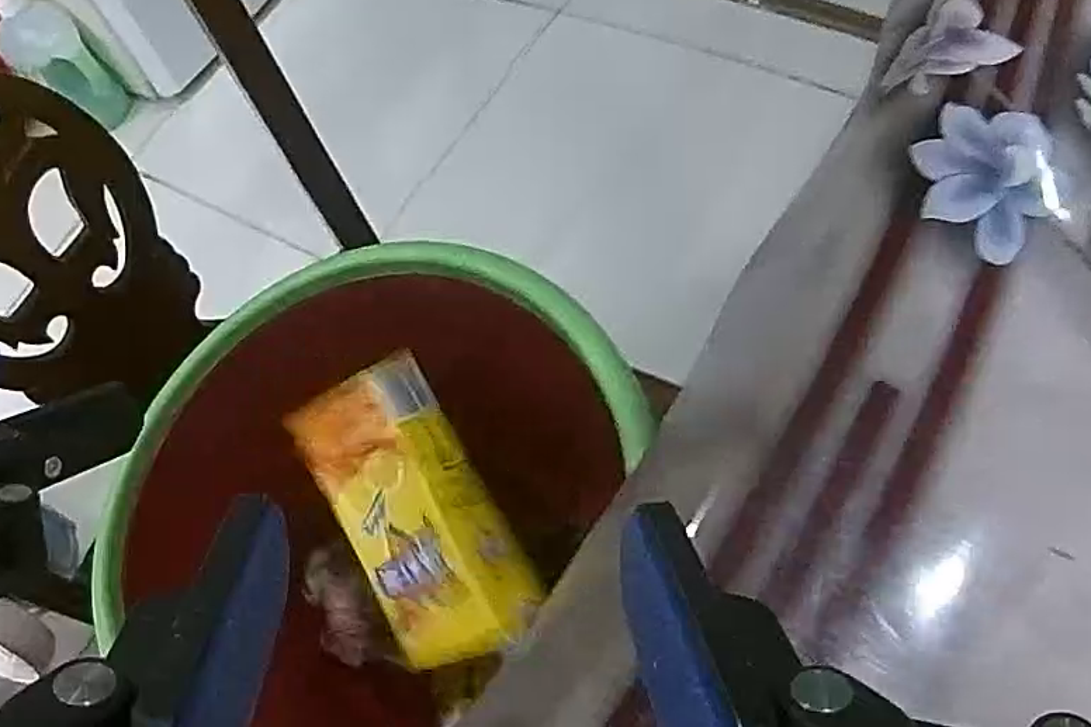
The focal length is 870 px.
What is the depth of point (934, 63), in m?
0.276
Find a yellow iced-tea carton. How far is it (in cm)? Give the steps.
Location: (459, 592)
Endpoints: (353, 549), (481, 484)
Size in pixels = √((481 - 353)² + (549 - 484)²) = 144 px
Physical size ≈ 7.2 cm
Distance from the camera = focal length · physical size / size in pixels = 870 · 7.2 / 144 = 43.5 cm
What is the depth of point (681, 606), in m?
0.093
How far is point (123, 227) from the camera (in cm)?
49.5
